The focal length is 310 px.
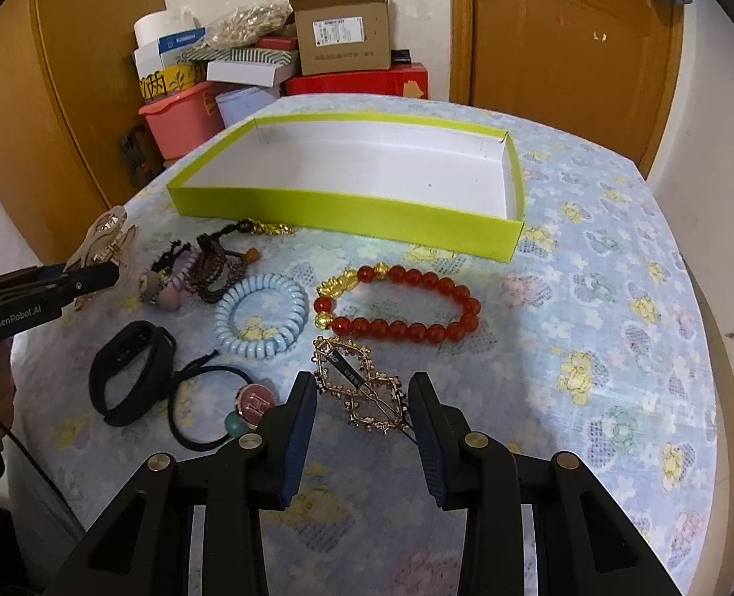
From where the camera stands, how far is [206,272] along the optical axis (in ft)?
0.596

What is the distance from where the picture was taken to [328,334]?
0.156m

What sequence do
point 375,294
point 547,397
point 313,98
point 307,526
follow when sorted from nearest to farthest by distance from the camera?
point 307,526, point 547,397, point 375,294, point 313,98

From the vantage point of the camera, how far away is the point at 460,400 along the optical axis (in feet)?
0.427

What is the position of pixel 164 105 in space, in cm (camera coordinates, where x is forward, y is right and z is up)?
(60.0, -55.3, 53.6)

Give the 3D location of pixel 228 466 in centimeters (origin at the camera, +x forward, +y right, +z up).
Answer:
(5.9, -3.2, -3.9)

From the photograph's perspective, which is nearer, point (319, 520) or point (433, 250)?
point (319, 520)

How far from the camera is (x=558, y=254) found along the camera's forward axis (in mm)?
183

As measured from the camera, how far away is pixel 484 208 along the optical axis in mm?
212

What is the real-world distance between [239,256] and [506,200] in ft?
0.649

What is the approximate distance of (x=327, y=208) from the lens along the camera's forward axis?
189mm

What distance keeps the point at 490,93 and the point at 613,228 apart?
33.12 inches

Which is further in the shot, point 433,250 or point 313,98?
point 313,98

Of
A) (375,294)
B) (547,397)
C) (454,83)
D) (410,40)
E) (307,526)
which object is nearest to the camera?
(307,526)

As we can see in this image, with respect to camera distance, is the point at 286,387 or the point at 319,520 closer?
the point at 319,520

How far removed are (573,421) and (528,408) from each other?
2.6cm

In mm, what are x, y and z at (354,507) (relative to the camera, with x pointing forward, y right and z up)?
(104, -5, -83)

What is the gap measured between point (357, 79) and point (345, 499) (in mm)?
885

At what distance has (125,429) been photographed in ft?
0.399

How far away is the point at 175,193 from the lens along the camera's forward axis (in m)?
0.218

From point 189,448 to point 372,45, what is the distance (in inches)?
35.21

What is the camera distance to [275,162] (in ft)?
0.912

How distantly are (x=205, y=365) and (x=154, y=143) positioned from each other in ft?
3.108
